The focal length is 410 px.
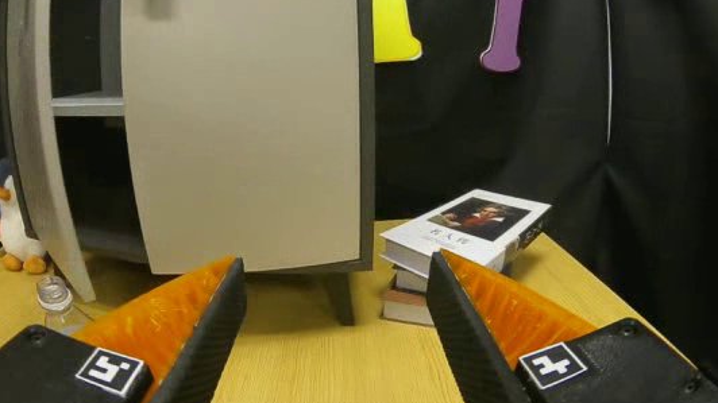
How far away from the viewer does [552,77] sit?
87.2 cm

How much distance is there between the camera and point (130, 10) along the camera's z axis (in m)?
0.266

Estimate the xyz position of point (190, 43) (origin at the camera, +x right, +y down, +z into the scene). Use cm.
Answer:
(-14.1, -14.6, 29.8)

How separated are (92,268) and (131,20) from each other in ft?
1.475

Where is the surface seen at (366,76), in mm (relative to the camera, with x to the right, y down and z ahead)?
(8, -125, 347)

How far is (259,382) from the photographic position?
360 mm

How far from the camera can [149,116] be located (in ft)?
1.035

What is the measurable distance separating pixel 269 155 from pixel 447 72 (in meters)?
0.609

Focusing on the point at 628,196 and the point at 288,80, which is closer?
the point at 288,80

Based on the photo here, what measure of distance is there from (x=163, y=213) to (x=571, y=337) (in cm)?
35.3

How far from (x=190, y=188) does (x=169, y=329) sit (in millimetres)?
271

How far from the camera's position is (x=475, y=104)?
0.875 m

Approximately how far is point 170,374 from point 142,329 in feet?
0.076

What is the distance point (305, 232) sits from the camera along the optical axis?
392mm

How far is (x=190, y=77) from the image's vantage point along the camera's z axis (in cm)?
31.1

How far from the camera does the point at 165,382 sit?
0.266 feet

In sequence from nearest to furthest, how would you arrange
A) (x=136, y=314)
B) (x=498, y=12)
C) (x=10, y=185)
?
(x=136, y=314) < (x=10, y=185) < (x=498, y=12)

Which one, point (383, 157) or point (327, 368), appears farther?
point (383, 157)

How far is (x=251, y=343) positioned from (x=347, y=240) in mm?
176

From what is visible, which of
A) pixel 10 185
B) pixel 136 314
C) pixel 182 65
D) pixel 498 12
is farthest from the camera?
pixel 498 12

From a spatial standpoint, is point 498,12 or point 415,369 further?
point 498,12

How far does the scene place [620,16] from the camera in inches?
30.34

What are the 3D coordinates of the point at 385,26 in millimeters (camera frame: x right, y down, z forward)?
(59, -398, 759)
